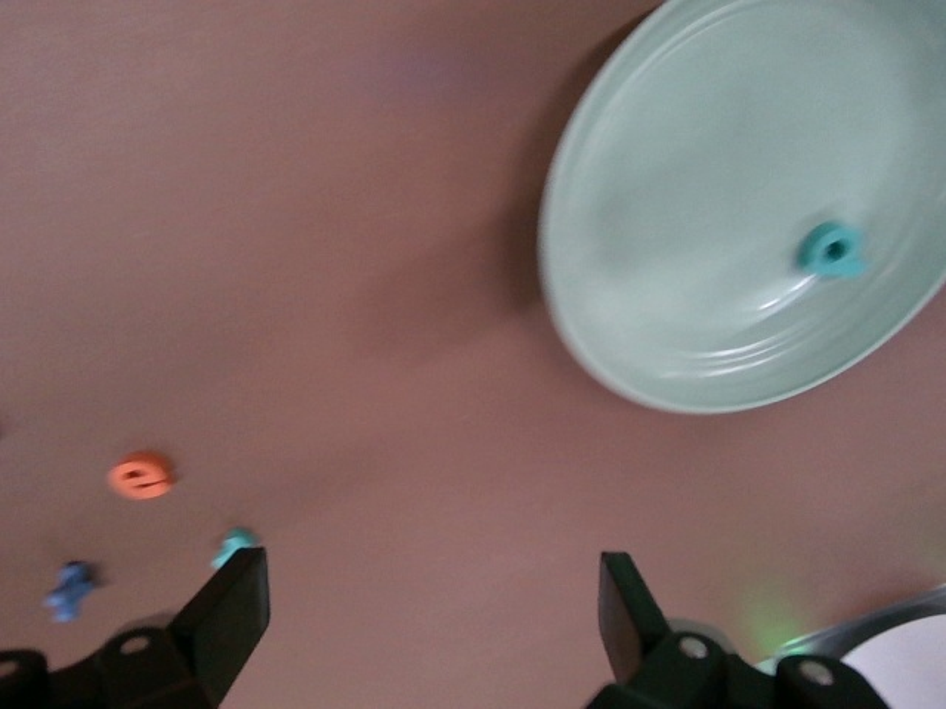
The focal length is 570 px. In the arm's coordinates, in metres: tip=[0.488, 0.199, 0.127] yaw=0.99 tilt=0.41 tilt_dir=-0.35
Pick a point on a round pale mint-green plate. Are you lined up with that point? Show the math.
Round pale mint-green plate: at (750, 126)
Spot straight below the gripper: (423, 345)
Gap right in the picture ≈ 0.139 m
Gap up in the picture ≈ 0.100 m
Picture right, in the arm's axes = (cos(yaw), sin(yaw)) = (cos(0.99), sin(0.99)) = (0.549, 0.836)
Picture up, in the arm's axes = (-sin(yaw), cos(yaw)) = (-0.836, 0.549)
Move = gap right × picture right + gap up × picture up = 0.139 × (0.549, 0.836) + 0.100 × (-0.836, 0.549) = (-0.007, 0.171) m
Goal = tip + move = (0.488, 0.199) + (-0.007, 0.171) = (0.481, 0.370) m
Length of the move = √((-0.007)² + 0.171²) = 0.171 m
Lined up (within 0.02 m)? 0.171 ≥ 0.02, so no
